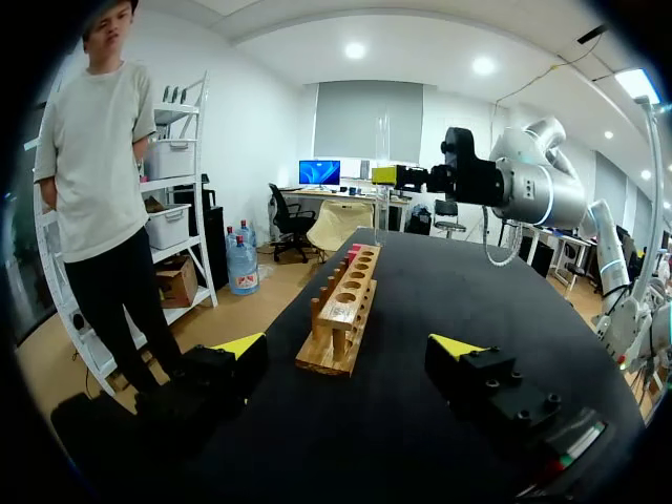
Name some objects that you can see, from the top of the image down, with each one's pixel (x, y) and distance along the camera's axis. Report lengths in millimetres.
1. computer monitor: [320, 172], 2825 mm
2. white desk: [402, 205], 2218 mm
3. black office chair: [441, 208], 2258 mm
4. beige chair: [336, 222], 2065 mm
5. black office chair: [293, 228], 2263 mm
6. white storage bin: [167, 228], 974 mm
7. blue water bottle: [249, 235], 2131 mm
8. blue water bottle: [230, 237], 1768 mm
9. white metal shelf: [159, 255], 934 mm
10. blue water bottle: [243, 266], 1621 mm
11. brown cardboard box: [176, 278], 1083 mm
12. wooden test tube rack: [340, 313], 218 mm
13. white metal shelf: [171, 315], 1057 mm

